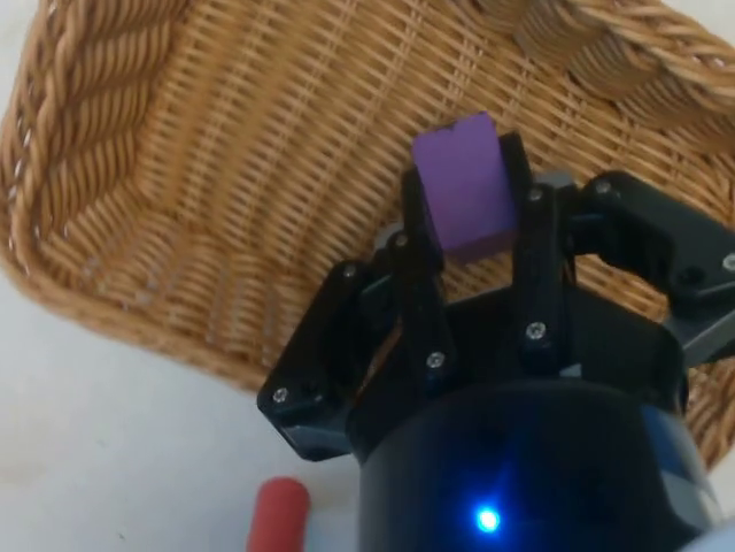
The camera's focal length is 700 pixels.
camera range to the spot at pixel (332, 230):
11.9 inches
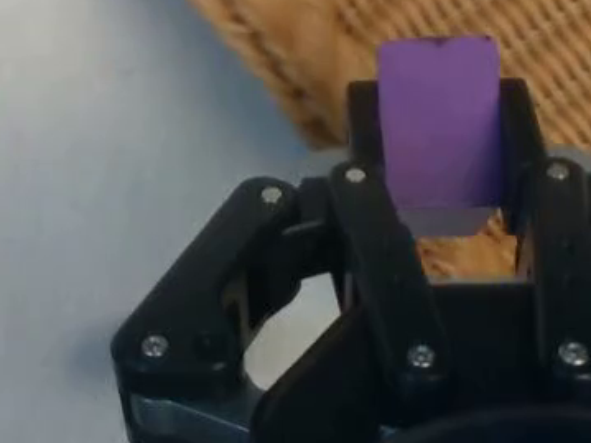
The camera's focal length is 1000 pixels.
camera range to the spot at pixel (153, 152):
15.2 inches
